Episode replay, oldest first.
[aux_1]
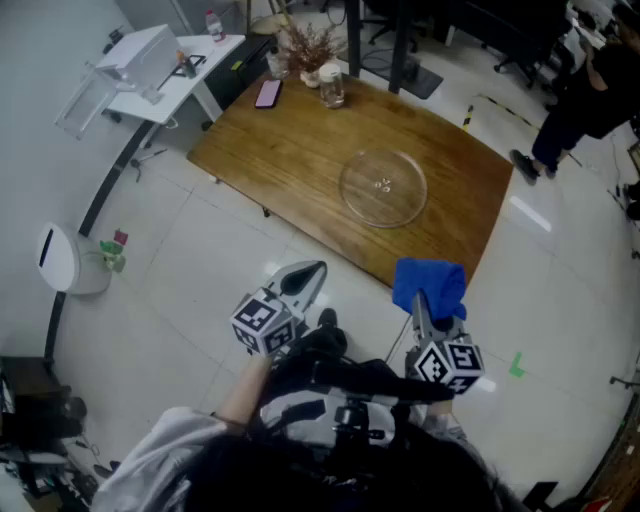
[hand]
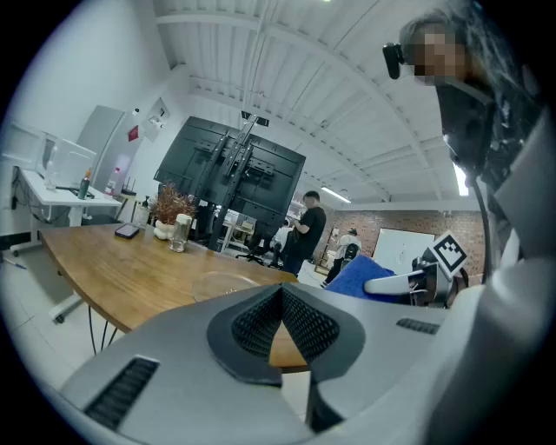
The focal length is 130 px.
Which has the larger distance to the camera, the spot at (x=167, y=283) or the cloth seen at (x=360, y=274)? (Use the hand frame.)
spot at (x=167, y=283)
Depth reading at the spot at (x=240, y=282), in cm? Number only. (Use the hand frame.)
46.1
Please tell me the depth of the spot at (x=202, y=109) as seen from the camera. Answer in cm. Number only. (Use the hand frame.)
216.0
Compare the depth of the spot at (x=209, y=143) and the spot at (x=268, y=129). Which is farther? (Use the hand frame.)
spot at (x=268, y=129)
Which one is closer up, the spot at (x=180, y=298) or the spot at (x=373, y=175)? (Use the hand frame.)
spot at (x=180, y=298)
